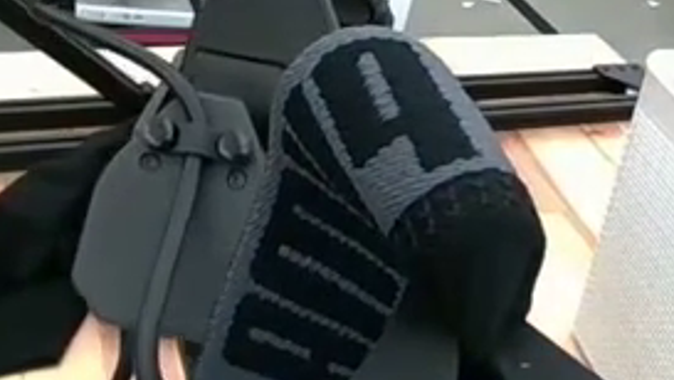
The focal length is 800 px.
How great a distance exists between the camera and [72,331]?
524mm

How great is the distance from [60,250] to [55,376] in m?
0.08

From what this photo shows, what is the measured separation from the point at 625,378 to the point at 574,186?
0.25m

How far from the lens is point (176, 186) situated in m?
0.26

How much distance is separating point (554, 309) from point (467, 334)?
536 millimetres

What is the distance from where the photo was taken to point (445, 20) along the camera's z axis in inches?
105.49

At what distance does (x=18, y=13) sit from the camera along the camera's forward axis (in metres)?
0.57

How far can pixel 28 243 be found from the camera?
52.2 centimetres

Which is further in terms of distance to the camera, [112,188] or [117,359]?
[117,359]

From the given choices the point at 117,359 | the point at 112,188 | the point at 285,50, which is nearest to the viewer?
the point at 112,188

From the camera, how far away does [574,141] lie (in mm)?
789

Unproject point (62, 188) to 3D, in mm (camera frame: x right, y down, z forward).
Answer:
(-178, -1, 535)

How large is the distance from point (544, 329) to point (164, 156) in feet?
1.31

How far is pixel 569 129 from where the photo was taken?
2.652ft

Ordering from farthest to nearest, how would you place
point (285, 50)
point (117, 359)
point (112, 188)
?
point (117, 359), point (285, 50), point (112, 188)

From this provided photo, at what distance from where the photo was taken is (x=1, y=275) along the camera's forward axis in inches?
20.59

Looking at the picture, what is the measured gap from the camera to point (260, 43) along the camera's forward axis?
340mm

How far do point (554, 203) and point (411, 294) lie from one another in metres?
0.64

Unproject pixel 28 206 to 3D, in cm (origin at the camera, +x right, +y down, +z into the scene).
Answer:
(-19.6, 1.0, 52.3)

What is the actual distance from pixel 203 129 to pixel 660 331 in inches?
13.20

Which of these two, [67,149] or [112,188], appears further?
[67,149]

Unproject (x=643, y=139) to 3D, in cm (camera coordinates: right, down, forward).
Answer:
(18.3, -3.0, 46.8)
